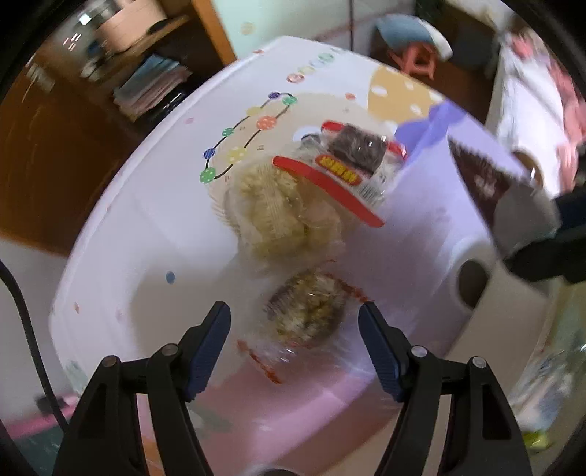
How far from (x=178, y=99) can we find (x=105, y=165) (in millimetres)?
582

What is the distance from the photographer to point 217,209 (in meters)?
0.18

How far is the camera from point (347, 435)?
0.414ft

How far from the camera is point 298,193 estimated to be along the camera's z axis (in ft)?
0.44

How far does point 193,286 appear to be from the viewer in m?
0.17

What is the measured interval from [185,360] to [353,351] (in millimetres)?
114

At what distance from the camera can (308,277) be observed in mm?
131

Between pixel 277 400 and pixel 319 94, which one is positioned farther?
pixel 319 94

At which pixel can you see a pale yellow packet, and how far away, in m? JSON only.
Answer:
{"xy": [282, 209], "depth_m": 0.134}

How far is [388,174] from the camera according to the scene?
16.1 centimetres

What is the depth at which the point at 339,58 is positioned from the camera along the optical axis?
0.651 feet

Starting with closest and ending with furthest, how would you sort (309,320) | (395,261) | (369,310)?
(369,310) → (309,320) → (395,261)

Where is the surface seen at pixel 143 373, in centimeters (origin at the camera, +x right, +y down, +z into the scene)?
(-5.6, 4.7, 6.2)

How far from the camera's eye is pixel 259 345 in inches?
5.97

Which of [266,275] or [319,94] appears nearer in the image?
[266,275]

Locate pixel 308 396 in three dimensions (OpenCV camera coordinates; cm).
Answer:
(1.2, 10.7, 13.9)

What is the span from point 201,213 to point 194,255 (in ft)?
0.12

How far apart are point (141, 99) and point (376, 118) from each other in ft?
2.79
